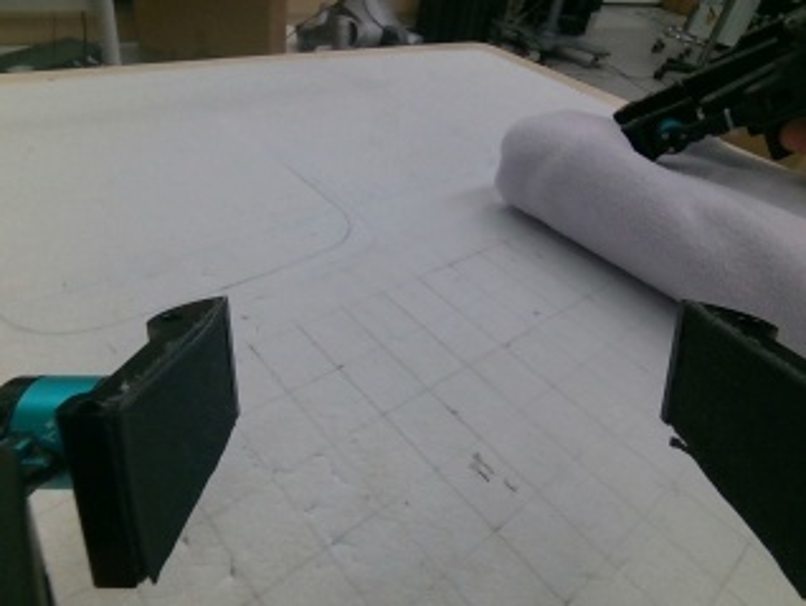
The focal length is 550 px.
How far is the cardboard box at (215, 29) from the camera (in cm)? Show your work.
Real size ≈ 55.0 cm
Endpoints: (138, 29), (285, 29)
Size in the image = 285 - 138 = 147 px
Depth = focal length * real size / size in the image = 550 * 55.0 / 147 = 205.8 cm
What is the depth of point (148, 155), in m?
0.276
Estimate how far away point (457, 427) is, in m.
0.174
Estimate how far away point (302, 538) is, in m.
0.138
